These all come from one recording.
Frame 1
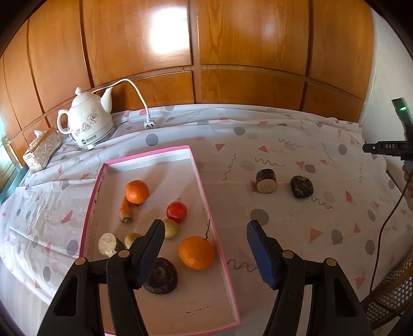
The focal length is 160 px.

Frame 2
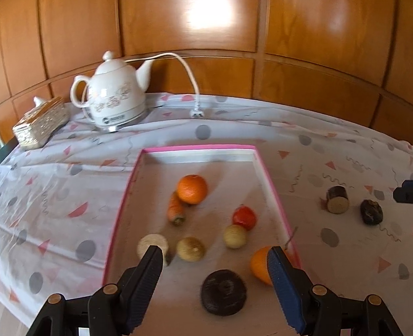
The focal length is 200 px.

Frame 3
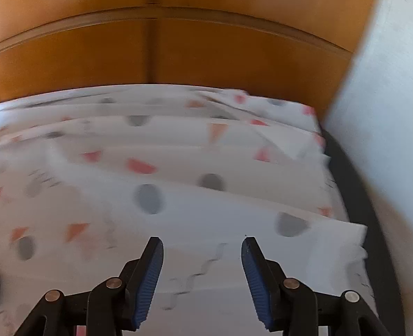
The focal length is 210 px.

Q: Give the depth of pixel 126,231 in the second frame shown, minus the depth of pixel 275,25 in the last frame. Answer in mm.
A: -65 mm.
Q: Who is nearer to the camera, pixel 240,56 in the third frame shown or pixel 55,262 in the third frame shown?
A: Pixel 55,262 in the third frame shown.
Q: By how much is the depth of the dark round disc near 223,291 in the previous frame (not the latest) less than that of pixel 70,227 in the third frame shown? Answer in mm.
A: 42 mm.
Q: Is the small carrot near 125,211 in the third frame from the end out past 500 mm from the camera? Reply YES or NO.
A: NO.
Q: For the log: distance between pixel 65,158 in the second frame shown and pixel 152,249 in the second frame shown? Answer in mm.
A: 408 mm.
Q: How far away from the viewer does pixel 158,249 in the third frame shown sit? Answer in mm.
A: 104 mm.
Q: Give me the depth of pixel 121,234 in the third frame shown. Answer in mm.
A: 199 mm.
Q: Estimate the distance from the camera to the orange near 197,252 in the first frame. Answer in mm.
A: 156 mm.
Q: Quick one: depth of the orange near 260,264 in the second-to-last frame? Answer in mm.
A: 164 mm.
